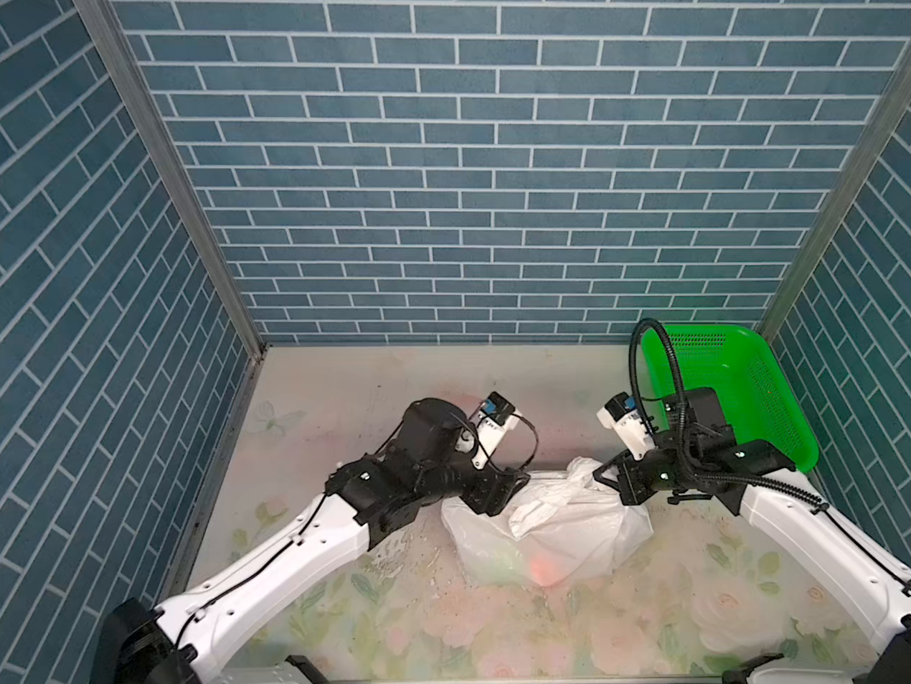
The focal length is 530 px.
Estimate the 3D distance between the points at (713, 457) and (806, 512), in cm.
10.9
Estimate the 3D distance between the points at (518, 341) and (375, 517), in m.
0.81
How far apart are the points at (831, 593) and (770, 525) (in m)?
0.08
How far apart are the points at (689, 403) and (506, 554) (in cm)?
38.0
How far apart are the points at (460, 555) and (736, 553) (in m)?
0.49
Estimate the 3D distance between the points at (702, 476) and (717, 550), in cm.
40.1
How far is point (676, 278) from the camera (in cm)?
114.0
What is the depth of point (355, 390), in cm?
115.7
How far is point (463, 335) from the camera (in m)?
1.27
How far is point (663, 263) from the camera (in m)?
1.11
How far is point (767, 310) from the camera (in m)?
1.21
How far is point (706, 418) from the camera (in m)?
0.64
